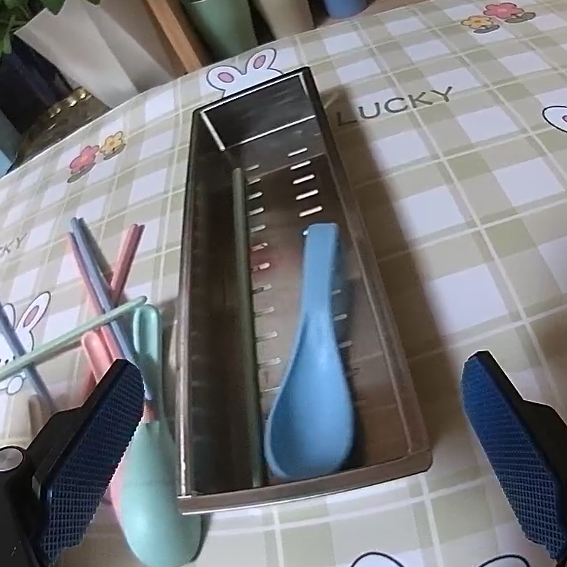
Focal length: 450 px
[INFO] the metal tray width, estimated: 95 mm
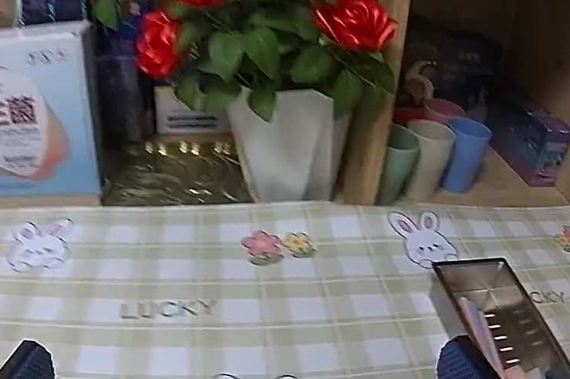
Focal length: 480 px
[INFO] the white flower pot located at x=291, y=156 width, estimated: 133 mm
